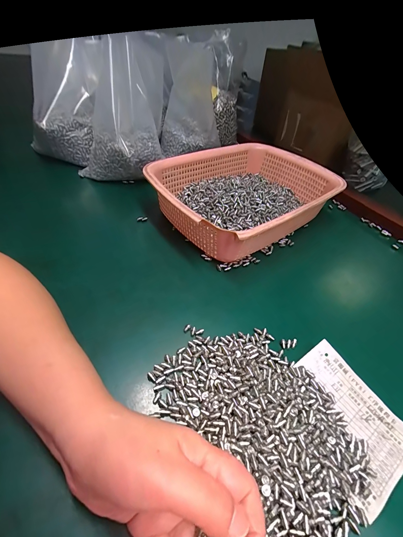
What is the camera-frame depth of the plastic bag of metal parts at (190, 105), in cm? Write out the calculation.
Edge pixels: (180, 37), (189, 152)
Real size across the view ≈ 22.0 cm
Size in the image = √((189 − 180)² + (152 − 37)²) = 115 px
Focal length ≈ 250 px
Depth = focal length × real size ÷ size in the image = 250 × 22.0 ÷ 115 = 47.8 cm
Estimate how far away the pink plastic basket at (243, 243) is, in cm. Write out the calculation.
Edge pixels: (146, 179), (344, 181)
Real size across the view ≈ 32.6 cm
Size in the image = √((344 − 146)² + (181 − 179)²) = 198 px
Depth = focal length × real size ÷ size in the image = 250 × 32.6 ÷ 198 = 41.2 cm
